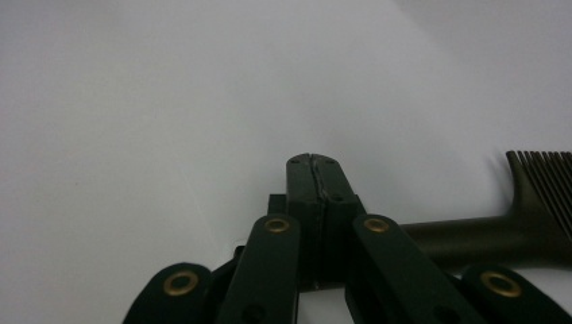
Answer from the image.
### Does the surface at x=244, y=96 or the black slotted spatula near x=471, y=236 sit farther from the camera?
the surface at x=244, y=96

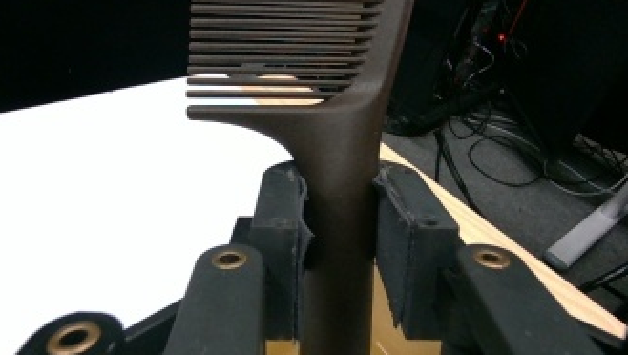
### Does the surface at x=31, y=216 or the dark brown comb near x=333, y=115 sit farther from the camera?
the surface at x=31, y=216

